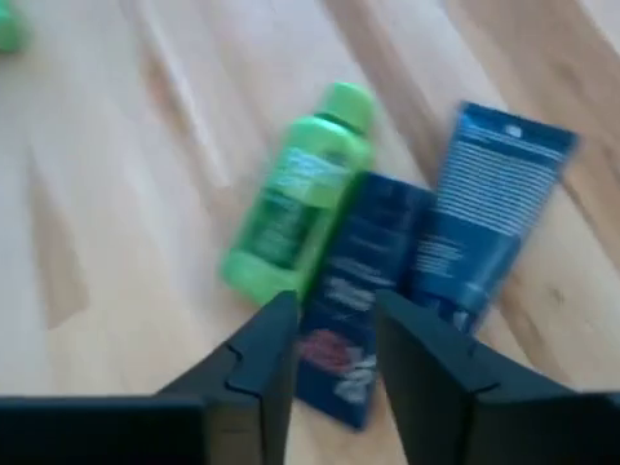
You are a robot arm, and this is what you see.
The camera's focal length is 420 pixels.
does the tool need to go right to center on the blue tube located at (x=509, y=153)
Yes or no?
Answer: yes
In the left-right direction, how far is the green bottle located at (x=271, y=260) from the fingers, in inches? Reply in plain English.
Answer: To line the gripper up with the green bottle located at (x=271, y=260), it needs to move 1 in left.
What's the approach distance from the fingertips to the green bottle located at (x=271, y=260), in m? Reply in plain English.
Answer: The axial distance from the jaws to the green bottle located at (x=271, y=260) is 0.06 m.
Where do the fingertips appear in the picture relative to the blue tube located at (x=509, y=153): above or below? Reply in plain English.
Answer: In the picture, the fingertips are below the blue tube located at (x=509, y=153).
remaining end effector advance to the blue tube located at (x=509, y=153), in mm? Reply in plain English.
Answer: The fingertips would come level with the blue tube located at (x=509, y=153) after a forward move of 67 mm.
